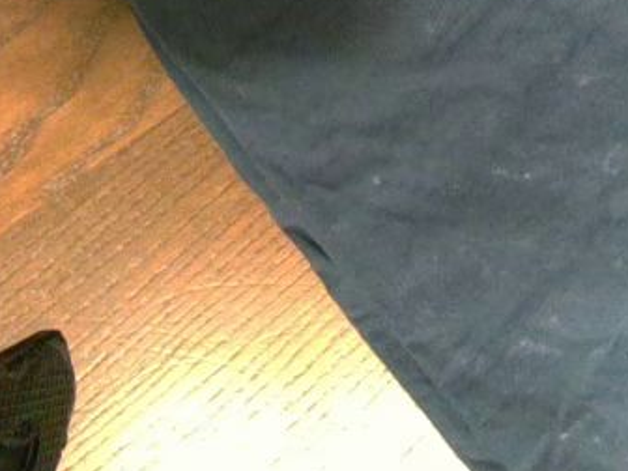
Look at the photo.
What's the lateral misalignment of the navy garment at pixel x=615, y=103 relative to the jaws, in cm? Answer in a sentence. The off-center distance of the navy garment at pixel x=615, y=103 from the gripper centerline is 8.8 centimetres to the right.
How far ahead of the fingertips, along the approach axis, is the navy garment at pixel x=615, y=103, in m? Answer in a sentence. Moving straight along its axis, the tool tip reaches the level of the navy garment at pixel x=615, y=103 after 0.130 metres.
